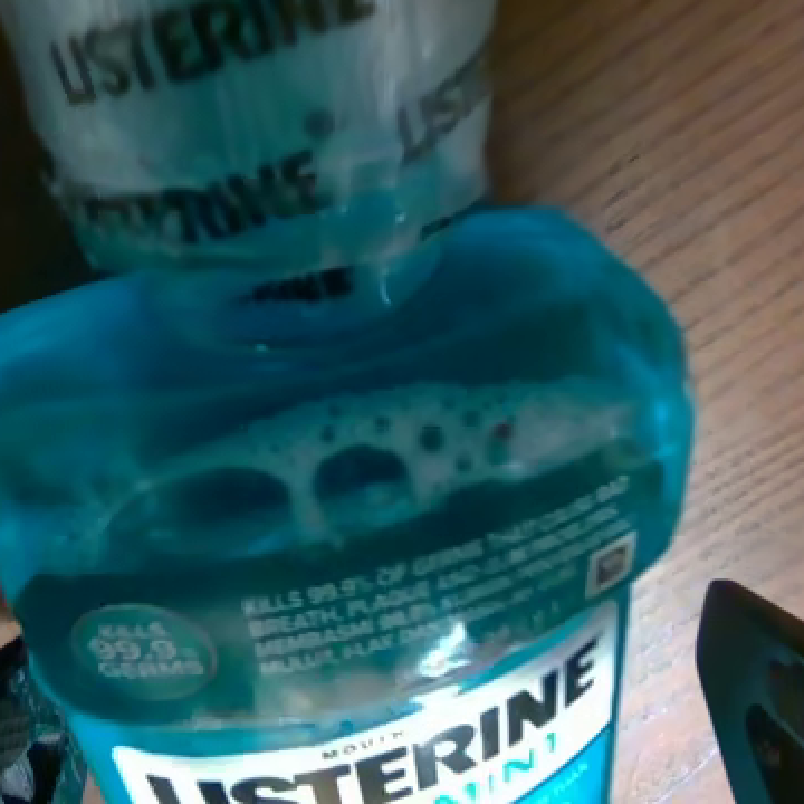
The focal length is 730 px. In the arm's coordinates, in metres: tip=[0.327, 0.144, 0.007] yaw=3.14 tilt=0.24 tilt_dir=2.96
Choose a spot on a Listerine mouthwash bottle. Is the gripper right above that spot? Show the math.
Listerine mouthwash bottle: pixel (324, 434)
Going straight down, the gripper lands at: (378, 664)
Error right in the picture ≈ -0.008 m
Error up in the picture ≈ 0.045 m
Picture right, in the arm's axes = (cos(yaw), sin(yaw)) = (cos(3.14), sin(3.14)) = (-1.000, 0.002)
Picture up, in the arm's axes = (-sin(yaw), cos(yaw)) = (-0.002, -1.000)
Move = error right × picture right + error up × picture up = -0.008 × (-1.000, 0.002) + 0.045 × (-0.002, -1.000) = (0.008, -0.045) m
Goal = tip + move = (0.327, 0.144) + (0.008, -0.045) = (0.335, 0.099) m
Distance to move = √(0.008² + (-0.045)²) = 0.046 m
Lined up (within 0.02 m)? 0.046 ≥ 0.02, so no
